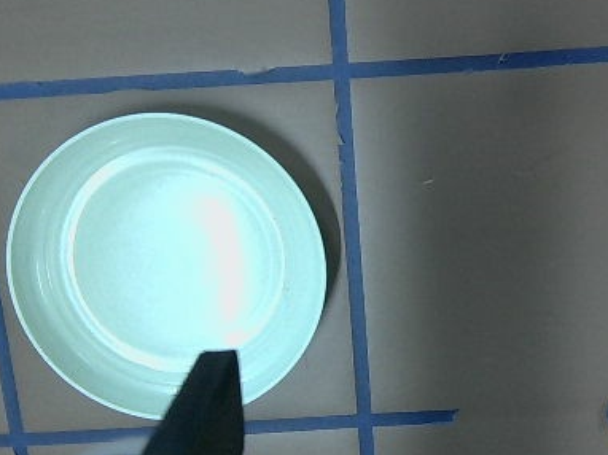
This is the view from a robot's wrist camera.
Q1. Find: distance between gripper tips and the plate at <164, 244>.
(a) 74.1 cm
(b) 36.3 cm
A1. b

